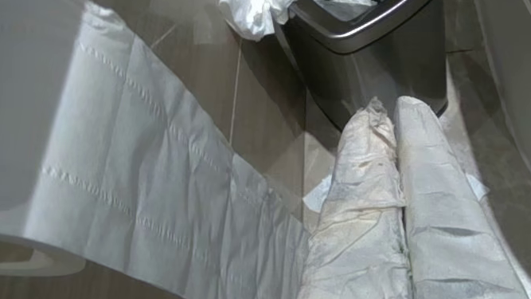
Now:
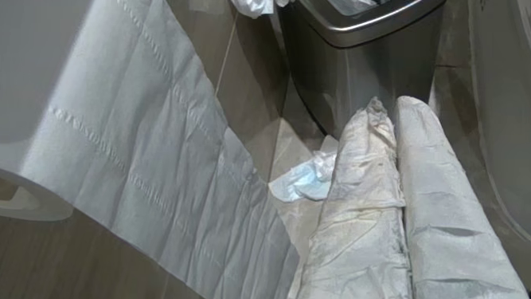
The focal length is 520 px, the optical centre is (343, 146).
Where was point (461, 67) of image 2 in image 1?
[474, 49]
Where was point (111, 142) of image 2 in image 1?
[111, 190]
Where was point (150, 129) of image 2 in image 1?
[152, 170]
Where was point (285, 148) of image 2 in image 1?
[313, 161]
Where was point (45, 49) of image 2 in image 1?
[32, 114]
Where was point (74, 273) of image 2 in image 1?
out of view
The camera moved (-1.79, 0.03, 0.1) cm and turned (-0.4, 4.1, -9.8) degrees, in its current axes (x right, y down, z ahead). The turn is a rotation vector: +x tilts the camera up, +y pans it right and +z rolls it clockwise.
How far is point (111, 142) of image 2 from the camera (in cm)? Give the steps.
Same point in image 1: (111, 190)
Lens distortion: small
With the camera's turn undone = (111, 190) rotated by (0.4, -4.1, 9.8) degrees = (61, 143)
Parallax in x = 61 - 111 = -50 px
Pixels from centre = 61 - 343 = -282 px
Depth = (focal length * move right - pixels from centre * move ahead) / parallax = (520 * (-1.79) - (-282) * 0.1) / (-50) = (-930.8 - (-28.2)) / (-50) = -902.6 / (-50) = 18.1 cm
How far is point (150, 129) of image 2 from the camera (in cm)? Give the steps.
Same point in image 1: (152, 170)
Lens distortion: small
With the camera's turn undone = (152, 170) rotated by (0.4, -4.1, 9.8) degrees = (108, 130)
Parallax in x = 108 - 150 = -42 px
Pixels from centre = 108 - 343 = -235 px
Depth = (focal length * move right - pixels from centre * move ahead) / parallax = (520 * (-1.79) - (-235) * 0.1) / (-42) = (-930.8 - (-23.5)) / (-42) = -907.3 / (-42) = 21.6 cm
